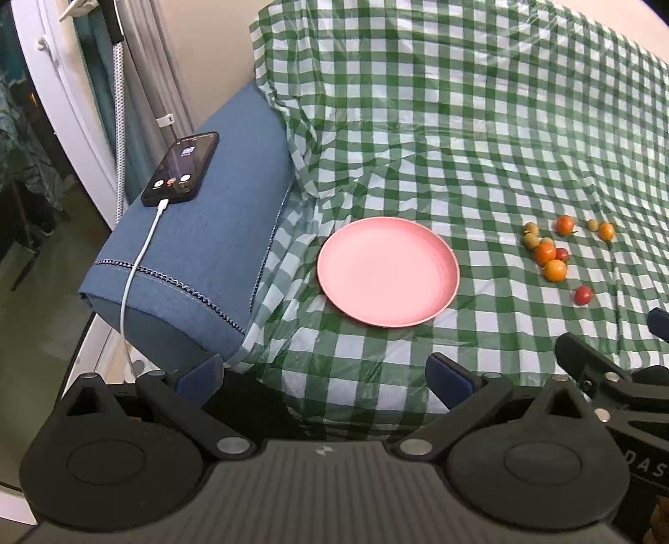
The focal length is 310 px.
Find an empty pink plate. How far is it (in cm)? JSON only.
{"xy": [388, 271], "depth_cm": 44.0}
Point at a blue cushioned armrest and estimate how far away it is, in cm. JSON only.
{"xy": [201, 260], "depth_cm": 30.4}
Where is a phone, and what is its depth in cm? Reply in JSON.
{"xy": [182, 168], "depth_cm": 35.5}
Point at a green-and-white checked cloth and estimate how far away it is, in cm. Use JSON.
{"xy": [481, 138], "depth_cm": 61.8}
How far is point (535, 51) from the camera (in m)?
0.468
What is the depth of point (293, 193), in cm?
54.2
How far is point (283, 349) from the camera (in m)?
0.370
